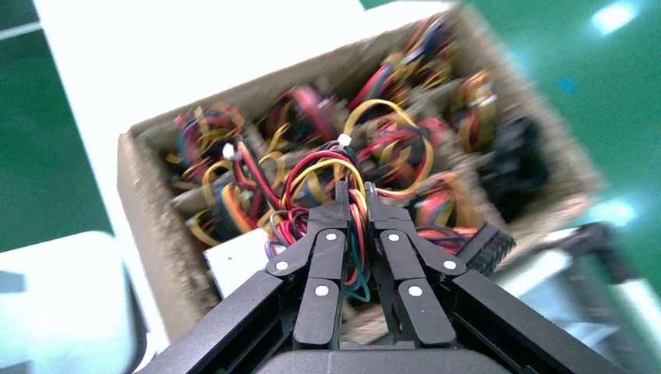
- Is point [147, 82] less than 120 cm from the camera?
- yes
- What depth does the camera see point [19, 227] at?
- Roughly 122.2 cm.
- Point [402, 188] or point [150, 224], which one's closer?
- Pretty sure it's point [150, 224].
- Need depth of point [83, 166] from the camera.
- Estimated at 129.5 cm.
- If I'm looking through this camera, how far away is point [5, 198]?
- About 124.1 cm.
- I'm checking: point [324, 233] further than 20 cm from the camera?
- no
- Estimate how far point [5, 198] lies from point [83, 166] in the physical scene.
- Roughly 27.7 cm.
